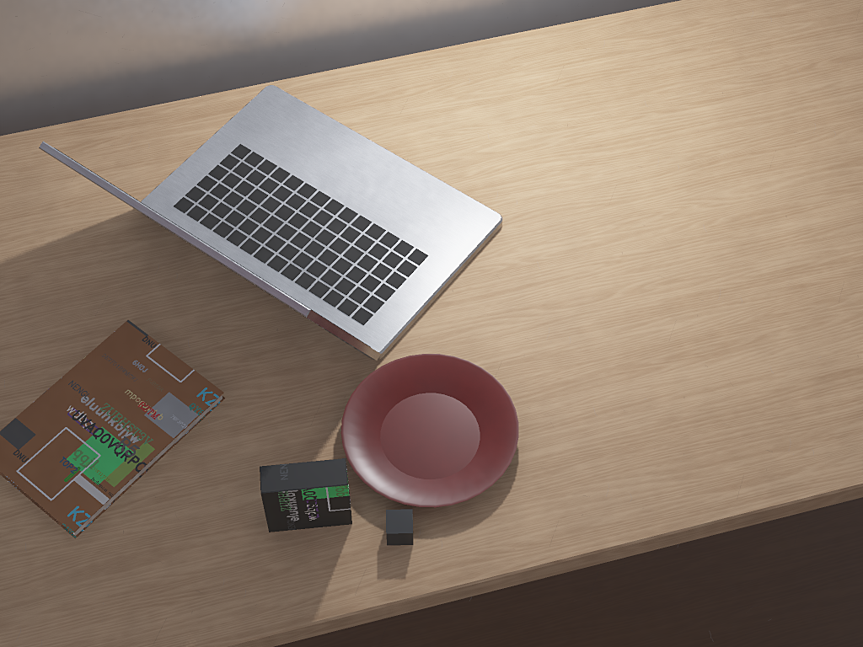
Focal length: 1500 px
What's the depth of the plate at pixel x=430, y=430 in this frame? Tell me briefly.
Maybe 1.48 m.

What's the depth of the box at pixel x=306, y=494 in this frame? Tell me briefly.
Maybe 1.37 m.

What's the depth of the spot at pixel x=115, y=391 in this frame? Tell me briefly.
Maybe 1.50 m.

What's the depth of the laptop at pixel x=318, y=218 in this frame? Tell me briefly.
Maybe 1.62 m.

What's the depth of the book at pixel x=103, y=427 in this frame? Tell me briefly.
Maybe 1.48 m.

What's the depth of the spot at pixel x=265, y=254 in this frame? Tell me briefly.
Maybe 1.60 m.

